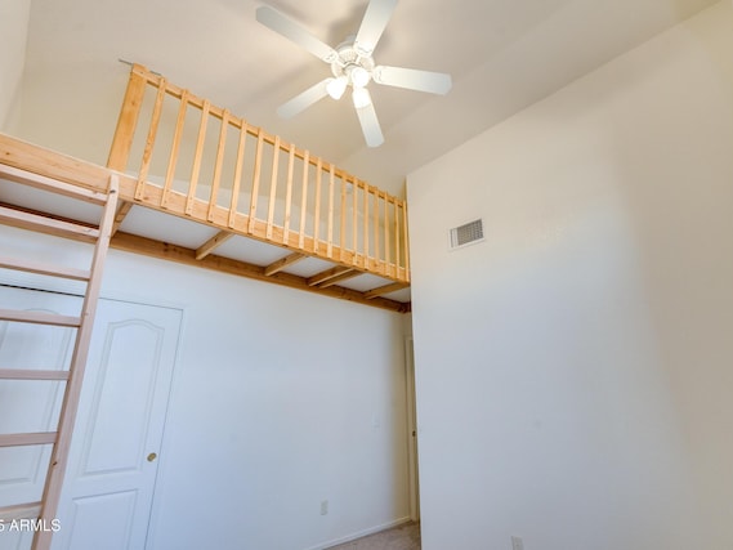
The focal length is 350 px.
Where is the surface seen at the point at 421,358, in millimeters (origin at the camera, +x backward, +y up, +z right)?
(-3327, -792, 532)

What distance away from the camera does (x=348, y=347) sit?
4047 mm

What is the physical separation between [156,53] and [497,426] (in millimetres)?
3855

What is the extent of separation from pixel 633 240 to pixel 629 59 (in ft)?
4.51

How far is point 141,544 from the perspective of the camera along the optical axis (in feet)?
8.21

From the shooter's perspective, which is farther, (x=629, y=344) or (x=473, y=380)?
(x=473, y=380)

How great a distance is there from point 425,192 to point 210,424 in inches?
117

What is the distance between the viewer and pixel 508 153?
312 centimetres

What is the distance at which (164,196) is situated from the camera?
2.32 m

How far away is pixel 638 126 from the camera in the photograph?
239 centimetres

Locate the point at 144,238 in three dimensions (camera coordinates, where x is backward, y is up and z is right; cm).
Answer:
(-289, 29, -175)

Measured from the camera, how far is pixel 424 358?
331 cm

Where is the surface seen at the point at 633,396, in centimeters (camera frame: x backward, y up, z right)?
(-208, -74, 162)

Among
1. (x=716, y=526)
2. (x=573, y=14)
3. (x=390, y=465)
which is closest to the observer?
(x=716, y=526)

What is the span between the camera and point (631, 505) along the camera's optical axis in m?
1.98

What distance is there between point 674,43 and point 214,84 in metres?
3.46

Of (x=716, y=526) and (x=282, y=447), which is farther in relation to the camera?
(x=282, y=447)

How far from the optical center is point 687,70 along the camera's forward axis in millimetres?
2231

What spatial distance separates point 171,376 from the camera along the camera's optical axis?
2837 millimetres

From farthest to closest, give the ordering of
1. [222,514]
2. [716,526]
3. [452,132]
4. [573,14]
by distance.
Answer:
[452,132] → [222,514] → [573,14] → [716,526]

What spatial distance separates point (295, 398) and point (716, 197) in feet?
11.6

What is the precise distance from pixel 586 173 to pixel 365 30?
6.09ft

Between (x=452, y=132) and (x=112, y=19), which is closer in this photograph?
(x=112, y=19)
